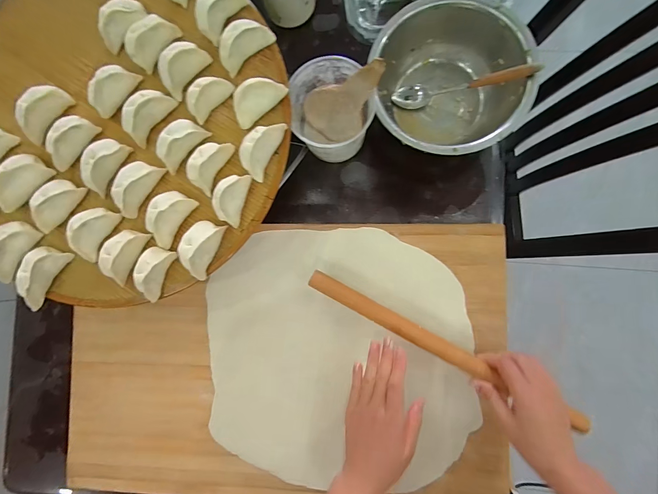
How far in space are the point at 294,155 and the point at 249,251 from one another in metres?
0.165

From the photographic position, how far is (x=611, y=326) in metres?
1.305

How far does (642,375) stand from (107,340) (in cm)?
175.5

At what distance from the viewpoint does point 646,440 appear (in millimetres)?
1247

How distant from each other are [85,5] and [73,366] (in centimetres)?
51.8

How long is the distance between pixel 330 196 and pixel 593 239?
43.6cm

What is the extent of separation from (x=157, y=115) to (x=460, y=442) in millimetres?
596

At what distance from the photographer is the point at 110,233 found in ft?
1.331

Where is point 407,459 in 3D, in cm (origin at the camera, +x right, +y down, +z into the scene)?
(9.1, 24.5, 37.5)

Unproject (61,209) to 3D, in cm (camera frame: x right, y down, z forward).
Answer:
(-33.1, -4.6, 40.1)

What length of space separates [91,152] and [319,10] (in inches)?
16.01

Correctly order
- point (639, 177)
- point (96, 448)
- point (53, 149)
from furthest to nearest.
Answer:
point (96, 448)
point (639, 177)
point (53, 149)

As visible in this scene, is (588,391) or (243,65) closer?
(243,65)

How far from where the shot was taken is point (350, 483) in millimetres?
366

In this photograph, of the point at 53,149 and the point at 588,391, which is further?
the point at 588,391

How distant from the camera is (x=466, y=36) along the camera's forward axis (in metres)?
0.459

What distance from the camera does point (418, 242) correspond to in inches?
18.46

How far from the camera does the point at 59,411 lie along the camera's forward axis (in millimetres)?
540

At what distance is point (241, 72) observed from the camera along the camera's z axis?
1.311 feet

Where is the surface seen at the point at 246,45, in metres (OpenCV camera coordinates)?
(-0.098, -0.237, 0.382)

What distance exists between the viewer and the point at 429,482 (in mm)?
466

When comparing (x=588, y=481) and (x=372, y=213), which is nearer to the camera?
(x=588, y=481)

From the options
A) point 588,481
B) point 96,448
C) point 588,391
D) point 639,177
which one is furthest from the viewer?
point 588,391
